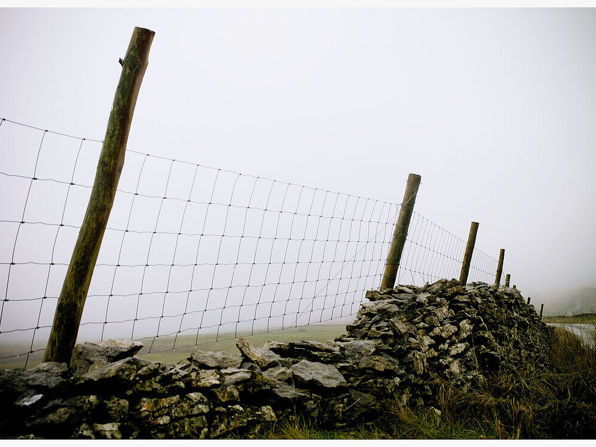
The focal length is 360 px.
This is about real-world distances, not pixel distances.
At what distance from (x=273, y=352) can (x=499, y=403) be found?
2.07m

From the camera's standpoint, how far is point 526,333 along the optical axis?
19.6ft

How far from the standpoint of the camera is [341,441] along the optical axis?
94.6 inches

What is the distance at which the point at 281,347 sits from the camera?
10.3 ft

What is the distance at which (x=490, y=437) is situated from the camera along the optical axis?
2740 millimetres

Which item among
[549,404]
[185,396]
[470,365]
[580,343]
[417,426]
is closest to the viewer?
[185,396]

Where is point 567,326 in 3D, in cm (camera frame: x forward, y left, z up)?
(1225, -914, -352)

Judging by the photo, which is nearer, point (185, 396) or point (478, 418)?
point (185, 396)

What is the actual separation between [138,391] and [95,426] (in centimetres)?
26

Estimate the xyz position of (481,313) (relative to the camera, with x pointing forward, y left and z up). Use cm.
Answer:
(467, -238, -117)

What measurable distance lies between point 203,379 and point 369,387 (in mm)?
1405

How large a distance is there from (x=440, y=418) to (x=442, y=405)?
0.16m

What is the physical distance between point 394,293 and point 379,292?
20 centimetres

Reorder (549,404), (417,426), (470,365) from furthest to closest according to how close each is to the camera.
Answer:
(470,365) → (549,404) → (417,426)

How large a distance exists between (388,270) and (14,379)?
3621 mm

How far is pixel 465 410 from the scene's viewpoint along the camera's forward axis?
3.12 meters

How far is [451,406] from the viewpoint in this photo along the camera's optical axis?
316 cm

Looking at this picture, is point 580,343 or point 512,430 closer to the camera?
point 512,430

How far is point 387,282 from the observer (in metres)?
4.33

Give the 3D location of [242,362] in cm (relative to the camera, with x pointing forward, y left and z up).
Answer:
(270, 42, -106)

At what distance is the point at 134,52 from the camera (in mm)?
2413

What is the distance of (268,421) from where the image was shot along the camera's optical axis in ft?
7.89

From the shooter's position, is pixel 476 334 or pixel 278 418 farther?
pixel 476 334
